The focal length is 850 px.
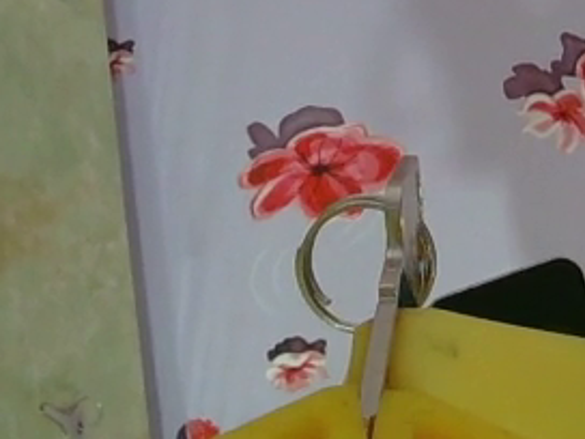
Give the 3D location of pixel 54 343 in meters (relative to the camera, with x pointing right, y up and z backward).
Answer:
(-0.124, -0.064, -0.467)

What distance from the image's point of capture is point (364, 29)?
628 mm

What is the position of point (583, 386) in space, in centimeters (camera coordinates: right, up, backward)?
(3.6, -2.0, -10.4)

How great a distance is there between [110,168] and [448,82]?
0.248 meters

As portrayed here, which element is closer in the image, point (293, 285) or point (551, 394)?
point (551, 394)

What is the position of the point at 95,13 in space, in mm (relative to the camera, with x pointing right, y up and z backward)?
(-140, 146, -601)

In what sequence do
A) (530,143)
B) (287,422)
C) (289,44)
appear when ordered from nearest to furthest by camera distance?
(287,422) → (530,143) → (289,44)

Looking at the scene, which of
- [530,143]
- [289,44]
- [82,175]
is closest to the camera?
[82,175]

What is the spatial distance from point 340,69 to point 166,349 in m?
0.240

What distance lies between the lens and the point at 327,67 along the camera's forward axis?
24.83 inches

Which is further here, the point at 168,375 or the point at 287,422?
the point at 168,375

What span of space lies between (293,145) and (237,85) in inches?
2.54

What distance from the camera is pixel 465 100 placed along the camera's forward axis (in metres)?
0.610

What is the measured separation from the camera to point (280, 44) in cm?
63.9

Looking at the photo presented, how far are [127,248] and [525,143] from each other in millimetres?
289

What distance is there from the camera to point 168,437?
0.624 meters

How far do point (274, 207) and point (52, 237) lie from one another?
0.612 feet

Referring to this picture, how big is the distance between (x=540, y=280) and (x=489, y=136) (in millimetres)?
420

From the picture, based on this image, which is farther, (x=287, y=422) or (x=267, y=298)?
(x=267, y=298)

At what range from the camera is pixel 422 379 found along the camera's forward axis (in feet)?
0.318

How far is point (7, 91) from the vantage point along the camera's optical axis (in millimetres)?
457

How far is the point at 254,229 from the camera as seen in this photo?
629 millimetres

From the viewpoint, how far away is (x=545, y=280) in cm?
20.0
